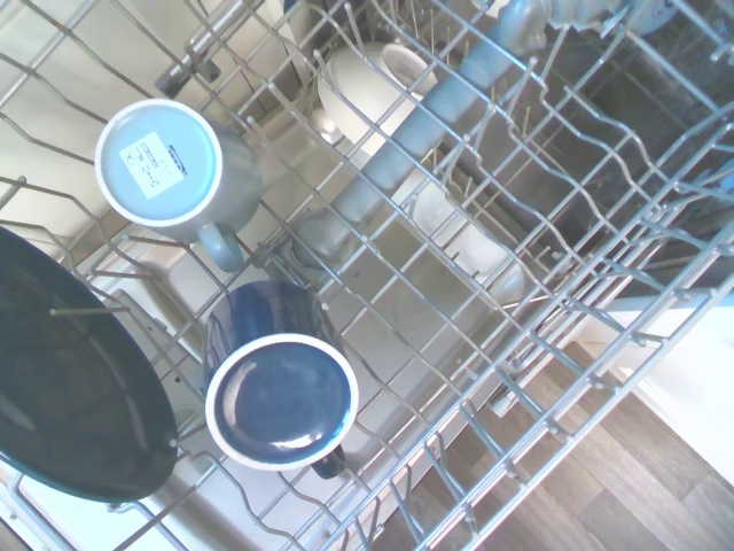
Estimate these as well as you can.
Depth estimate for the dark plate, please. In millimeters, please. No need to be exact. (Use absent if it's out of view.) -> 416
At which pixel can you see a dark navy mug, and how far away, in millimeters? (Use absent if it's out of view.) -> (x=278, y=395), 383 mm
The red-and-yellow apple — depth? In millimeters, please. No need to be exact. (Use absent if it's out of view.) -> absent
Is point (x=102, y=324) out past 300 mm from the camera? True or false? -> true
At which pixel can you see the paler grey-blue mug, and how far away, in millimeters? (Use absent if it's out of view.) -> (x=162, y=167), 416 mm
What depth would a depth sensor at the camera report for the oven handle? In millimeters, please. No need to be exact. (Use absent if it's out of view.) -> absent
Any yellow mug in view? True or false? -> false
